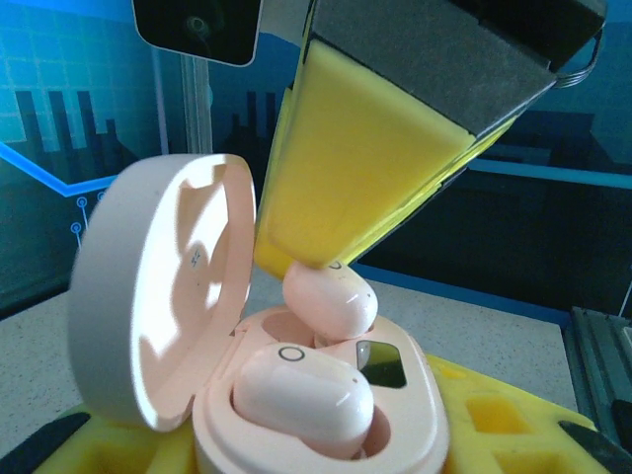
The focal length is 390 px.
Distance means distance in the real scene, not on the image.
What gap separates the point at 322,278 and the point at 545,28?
0.078 meters

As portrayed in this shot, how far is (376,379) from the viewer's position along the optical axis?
0.230 feet

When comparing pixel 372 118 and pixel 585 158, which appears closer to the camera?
pixel 372 118

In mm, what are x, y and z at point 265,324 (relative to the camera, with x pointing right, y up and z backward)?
(-11, -20, -86)

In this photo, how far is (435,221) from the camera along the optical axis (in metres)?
0.660

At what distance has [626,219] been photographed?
1.769 ft

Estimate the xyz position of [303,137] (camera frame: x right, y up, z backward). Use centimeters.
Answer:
(-0.2, 1.8, -6.9)

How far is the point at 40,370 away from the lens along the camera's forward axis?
1.432ft

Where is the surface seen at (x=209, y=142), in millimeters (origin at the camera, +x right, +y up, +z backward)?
(-223, 197, -806)

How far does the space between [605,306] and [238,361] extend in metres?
0.693

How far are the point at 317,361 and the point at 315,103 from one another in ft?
0.145

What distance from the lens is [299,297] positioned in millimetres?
81

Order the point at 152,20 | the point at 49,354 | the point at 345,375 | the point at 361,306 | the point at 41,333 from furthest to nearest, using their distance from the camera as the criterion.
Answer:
the point at 41,333
the point at 49,354
the point at 152,20
the point at 361,306
the point at 345,375

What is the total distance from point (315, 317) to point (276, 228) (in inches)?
0.82

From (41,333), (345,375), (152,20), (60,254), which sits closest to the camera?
(345,375)

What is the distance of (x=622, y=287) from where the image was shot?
0.565 meters

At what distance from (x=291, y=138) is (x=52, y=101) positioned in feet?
2.115

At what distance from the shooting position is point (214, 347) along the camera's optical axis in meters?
0.077

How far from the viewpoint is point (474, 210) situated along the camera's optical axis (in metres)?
0.627

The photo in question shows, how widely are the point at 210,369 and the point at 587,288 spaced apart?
0.681m

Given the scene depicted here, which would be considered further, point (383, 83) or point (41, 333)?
point (41, 333)

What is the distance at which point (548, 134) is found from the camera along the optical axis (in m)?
0.549

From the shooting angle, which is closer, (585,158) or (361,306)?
(361,306)
